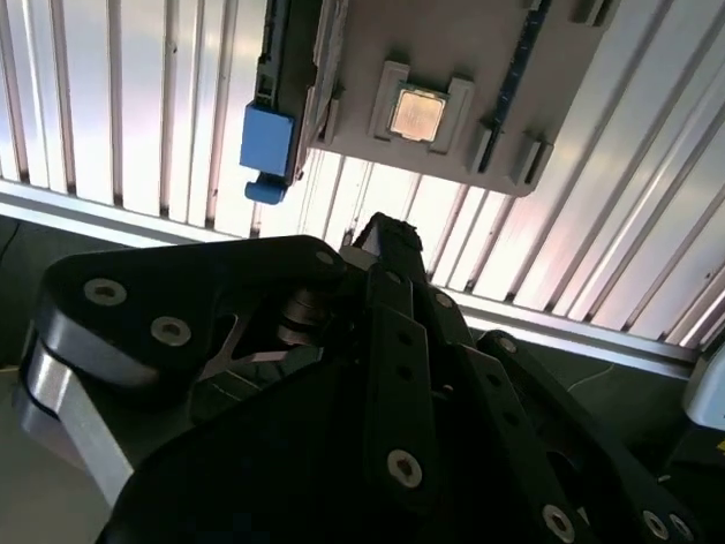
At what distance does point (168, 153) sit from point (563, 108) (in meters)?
0.306

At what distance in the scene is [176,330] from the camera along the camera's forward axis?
0.249 feet

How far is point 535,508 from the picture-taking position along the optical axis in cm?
6.8

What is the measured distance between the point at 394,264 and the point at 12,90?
1.218ft

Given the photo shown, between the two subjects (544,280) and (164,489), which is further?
(544,280)

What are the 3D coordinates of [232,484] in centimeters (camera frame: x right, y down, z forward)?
(-1.7, 2.8, 6.1)

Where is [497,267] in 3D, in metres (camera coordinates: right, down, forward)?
(0.121, -0.004, 0.409)

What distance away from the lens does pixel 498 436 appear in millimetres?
81

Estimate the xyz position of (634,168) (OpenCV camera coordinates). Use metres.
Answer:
(0.213, -0.081, 0.354)

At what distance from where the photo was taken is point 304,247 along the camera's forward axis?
116 mm

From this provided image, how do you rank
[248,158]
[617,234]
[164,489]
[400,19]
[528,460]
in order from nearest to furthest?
1. [164,489]
2. [528,460]
3. [248,158]
4. [400,19]
5. [617,234]

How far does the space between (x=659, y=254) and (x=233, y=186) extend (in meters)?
0.369

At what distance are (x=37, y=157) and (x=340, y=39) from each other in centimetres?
27.6

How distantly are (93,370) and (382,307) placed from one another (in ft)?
0.190

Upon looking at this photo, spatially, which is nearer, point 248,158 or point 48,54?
point 248,158

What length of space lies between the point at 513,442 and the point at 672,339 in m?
0.453

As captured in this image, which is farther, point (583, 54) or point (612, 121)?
point (612, 121)

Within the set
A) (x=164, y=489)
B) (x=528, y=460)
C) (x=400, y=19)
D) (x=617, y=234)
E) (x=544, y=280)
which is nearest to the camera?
(x=164, y=489)

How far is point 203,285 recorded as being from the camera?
8.8 cm

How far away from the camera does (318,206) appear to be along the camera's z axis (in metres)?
0.385

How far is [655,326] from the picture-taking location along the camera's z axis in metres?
0.433

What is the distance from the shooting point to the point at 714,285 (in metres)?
0.406

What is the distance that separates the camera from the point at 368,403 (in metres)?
0.076
